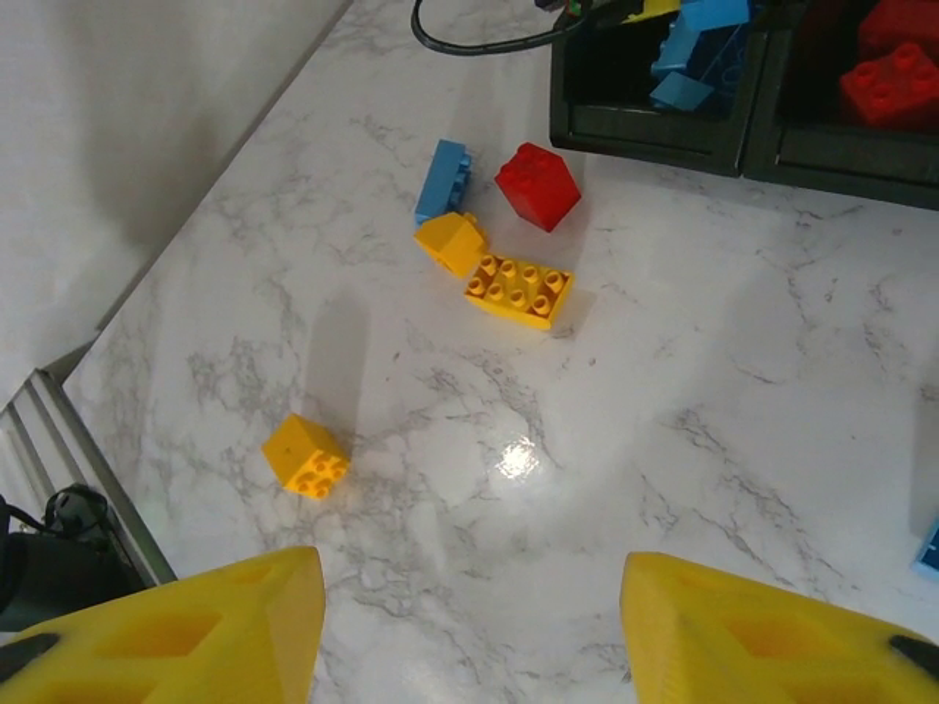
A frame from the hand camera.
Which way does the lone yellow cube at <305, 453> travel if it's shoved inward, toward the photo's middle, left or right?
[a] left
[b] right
[b]
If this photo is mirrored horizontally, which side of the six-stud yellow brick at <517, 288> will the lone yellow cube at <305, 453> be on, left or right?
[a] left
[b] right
[b]
